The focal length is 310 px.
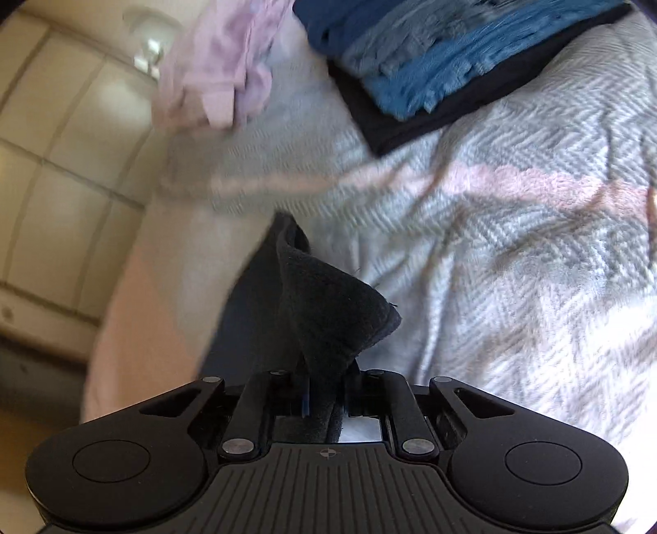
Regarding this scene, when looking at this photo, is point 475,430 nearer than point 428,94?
Yes

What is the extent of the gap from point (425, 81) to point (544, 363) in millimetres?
255

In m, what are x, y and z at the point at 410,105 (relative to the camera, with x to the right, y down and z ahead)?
(0.076, -0.175, 0.251)

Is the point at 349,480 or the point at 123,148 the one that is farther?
the point at 123,148

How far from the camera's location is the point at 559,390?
0.132 m

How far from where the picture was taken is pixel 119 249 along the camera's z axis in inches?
75.41

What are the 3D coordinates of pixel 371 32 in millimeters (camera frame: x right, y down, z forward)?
(35, -225, 200)

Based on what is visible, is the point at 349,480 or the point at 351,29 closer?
the point at 349,480

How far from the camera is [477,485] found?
0.044 metres

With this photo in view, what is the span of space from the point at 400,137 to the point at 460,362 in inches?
8.67

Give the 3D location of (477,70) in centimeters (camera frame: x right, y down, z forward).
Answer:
(13.6, -20.3, 21.0)

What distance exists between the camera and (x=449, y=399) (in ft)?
0.252

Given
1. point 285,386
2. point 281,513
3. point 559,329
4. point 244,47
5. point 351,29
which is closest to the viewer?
point 281,513

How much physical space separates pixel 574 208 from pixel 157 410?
0.246 meters

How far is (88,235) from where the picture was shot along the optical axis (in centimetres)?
171.7

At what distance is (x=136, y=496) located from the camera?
0.037 meters

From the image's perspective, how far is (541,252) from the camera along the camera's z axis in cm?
16.6

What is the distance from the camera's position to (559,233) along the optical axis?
16.0cm

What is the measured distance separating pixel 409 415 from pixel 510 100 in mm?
293

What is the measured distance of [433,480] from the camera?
0.047m

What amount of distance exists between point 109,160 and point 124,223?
0.497 m

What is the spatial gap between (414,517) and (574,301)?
0.560ft

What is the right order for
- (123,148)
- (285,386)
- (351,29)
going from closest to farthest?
1. (285,386)
2. (351,29)
3. (123,148)
